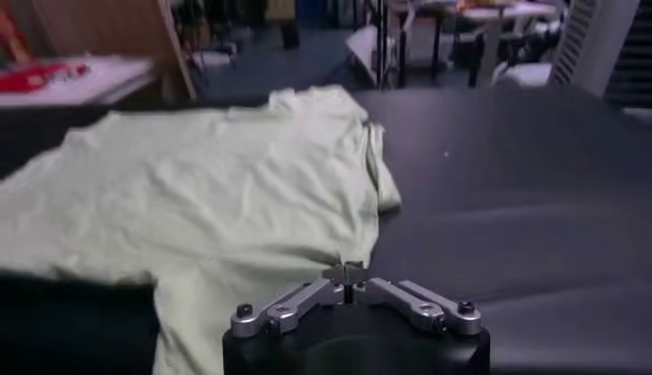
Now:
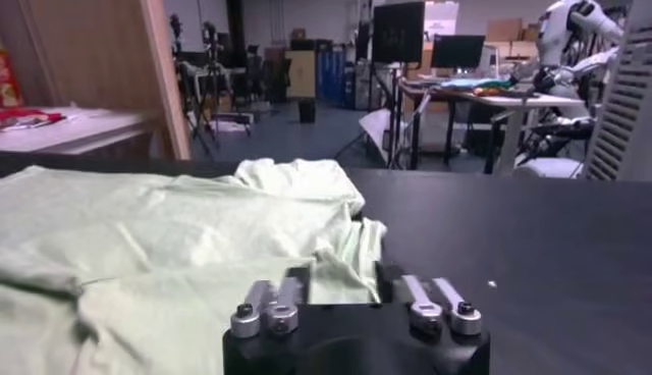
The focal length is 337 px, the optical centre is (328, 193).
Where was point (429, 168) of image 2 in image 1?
[416, 85]
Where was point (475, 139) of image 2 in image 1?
[461, 50]
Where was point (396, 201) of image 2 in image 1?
[389, 112]
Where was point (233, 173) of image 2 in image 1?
[268, 102]
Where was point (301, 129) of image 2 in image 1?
[286, 56]
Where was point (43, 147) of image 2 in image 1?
[90, 96]
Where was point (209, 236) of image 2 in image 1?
[273, 144]
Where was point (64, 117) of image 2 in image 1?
[89, 68]
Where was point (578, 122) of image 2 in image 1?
[548, 31]
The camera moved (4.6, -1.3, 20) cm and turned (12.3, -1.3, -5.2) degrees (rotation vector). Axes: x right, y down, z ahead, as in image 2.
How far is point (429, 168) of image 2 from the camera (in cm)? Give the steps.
Same point in image 1: (416, 85)
Lens distortion: small
Without the rotation = (416, 85) rotated by (-12.3, 1.3, 5.2) degrees = (426, 169)
Parallax in x = 426 − 429 = -3 px, too small to triangulate
Estimated depth ≈ 309.7 cm
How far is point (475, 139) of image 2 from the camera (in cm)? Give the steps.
Same point in image 1: (461, 50)
Lens distortion: small
Without the rotation = (461, 50) rotated by (-12.3, 1.3, 5.2) degrees = (470, 140)
Parallax in x = 470 − 475 = -5 px, too small to triangulate
Estimated depth ≈ 367.5 cm
